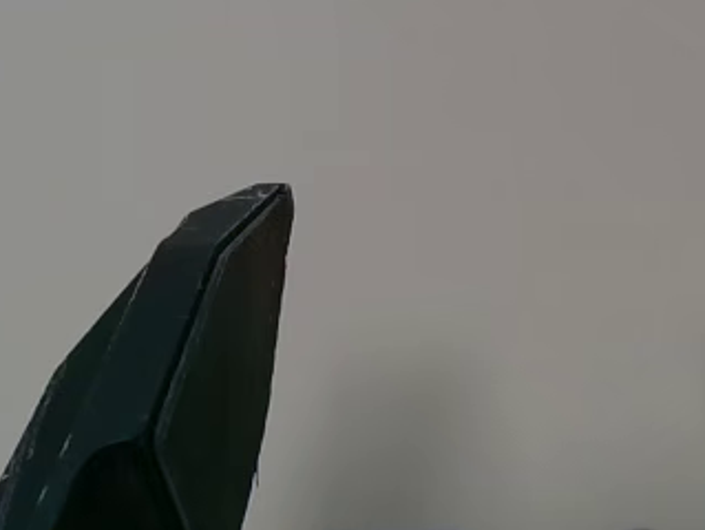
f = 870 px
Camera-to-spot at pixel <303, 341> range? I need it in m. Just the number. 0.174
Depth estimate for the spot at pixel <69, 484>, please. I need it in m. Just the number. 0.076
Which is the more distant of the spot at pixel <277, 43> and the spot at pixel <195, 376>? spot at pixel <277, 43>
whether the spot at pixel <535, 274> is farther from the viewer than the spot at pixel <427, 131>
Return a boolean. false
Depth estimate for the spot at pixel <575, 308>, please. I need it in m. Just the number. 0.174
